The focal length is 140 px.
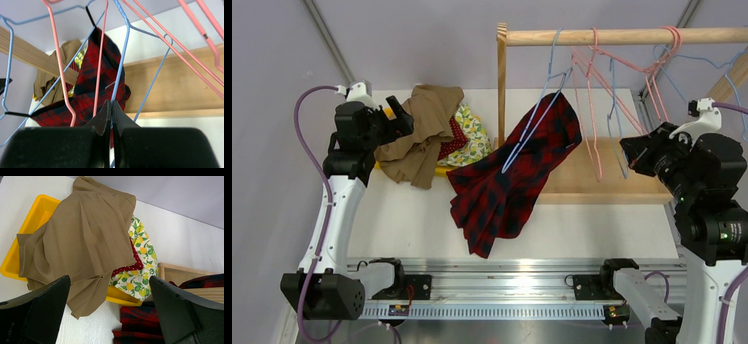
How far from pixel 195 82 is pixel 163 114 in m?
0.17

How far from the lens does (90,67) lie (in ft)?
1.37

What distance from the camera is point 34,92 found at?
0.77m

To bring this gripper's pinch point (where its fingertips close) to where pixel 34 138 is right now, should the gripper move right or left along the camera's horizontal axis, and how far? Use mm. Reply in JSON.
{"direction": "left", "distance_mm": 17}

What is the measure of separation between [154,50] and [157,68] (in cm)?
9.6

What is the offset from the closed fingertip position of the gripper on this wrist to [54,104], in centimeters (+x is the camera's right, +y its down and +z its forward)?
(-12.9, 2.4, 15.6)

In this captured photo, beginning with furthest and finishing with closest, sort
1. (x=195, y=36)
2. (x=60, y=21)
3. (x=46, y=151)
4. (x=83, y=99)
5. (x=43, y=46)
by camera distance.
(x=43, y=46), (x=60, y=21), (x=195, y=36), (x=83, y=99), (x=46, y=151)

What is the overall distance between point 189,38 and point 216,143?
16.03 inches

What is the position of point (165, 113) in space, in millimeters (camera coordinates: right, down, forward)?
(175, 93, 459)

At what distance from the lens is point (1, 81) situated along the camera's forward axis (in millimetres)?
474

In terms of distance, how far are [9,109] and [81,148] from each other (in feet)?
3.31

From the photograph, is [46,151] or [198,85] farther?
[198,85]

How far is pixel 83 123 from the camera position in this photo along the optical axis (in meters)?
0.37

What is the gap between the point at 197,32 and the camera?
56.3cm

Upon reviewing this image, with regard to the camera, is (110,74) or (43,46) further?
(43,46)

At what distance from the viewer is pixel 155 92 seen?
54.8cm

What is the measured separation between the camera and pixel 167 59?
53.4cm

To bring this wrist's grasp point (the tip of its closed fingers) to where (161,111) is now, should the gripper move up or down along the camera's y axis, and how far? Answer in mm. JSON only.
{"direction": "down", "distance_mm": 70}

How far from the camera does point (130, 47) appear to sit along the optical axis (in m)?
0.69

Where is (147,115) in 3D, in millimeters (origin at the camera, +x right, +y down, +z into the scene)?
(122, 105, 483)

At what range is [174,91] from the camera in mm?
517

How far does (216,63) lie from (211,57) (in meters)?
0.03

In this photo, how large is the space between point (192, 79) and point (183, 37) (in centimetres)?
20.2

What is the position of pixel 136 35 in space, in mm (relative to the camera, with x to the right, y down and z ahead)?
(118, -255, 703)

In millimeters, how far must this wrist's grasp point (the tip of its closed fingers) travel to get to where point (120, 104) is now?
303

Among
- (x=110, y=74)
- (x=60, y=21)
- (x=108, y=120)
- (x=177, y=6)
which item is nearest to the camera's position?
(x=108, y=120)

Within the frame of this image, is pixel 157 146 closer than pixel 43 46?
Yes
